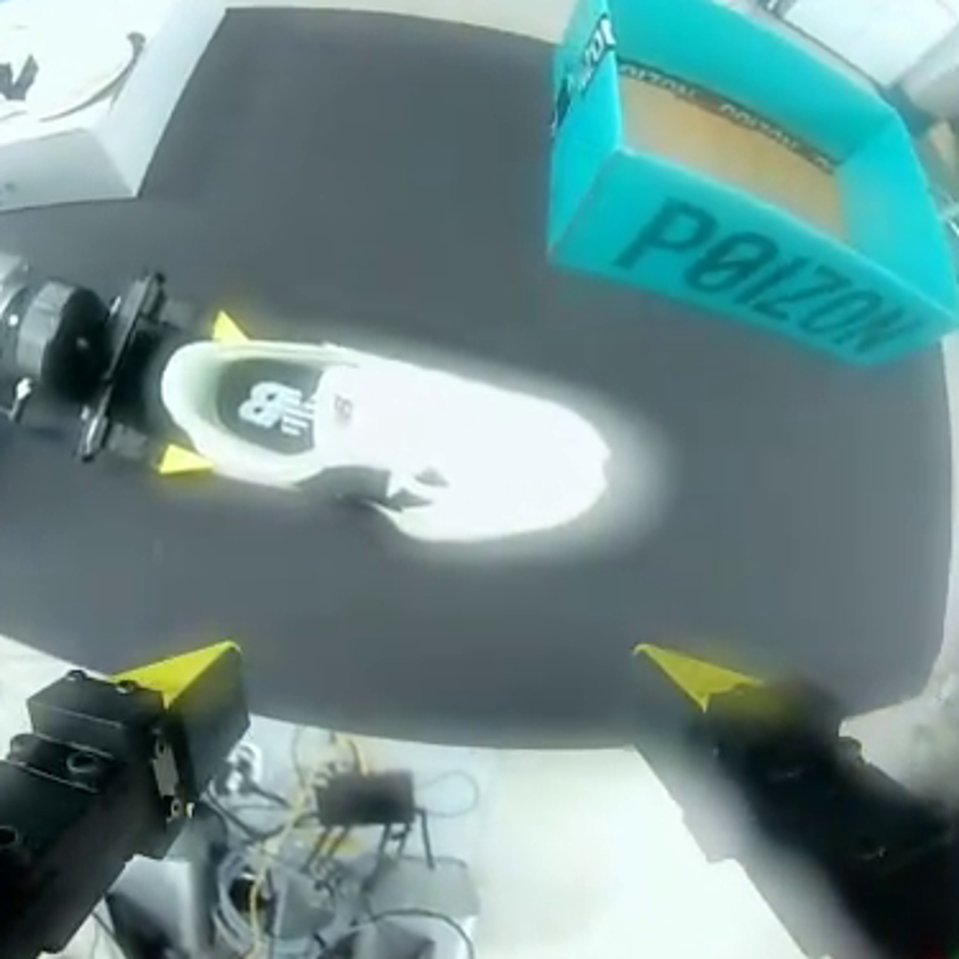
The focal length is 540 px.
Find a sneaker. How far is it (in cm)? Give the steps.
Pixel: (387, 441)
Edge pixels: (365, 502), (403, 361)
Span in pixels = √((403 - 365)² + (502 - 361)²) = 146 px
Actual span ≈ 8.9 cm
Distance from the camera = focal length · actual span / span in pixels = 540 · 8.9 / 146 = 32.9 cm
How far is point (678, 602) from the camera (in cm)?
40.6
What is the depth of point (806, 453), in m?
0.440
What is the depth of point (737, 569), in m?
0.416
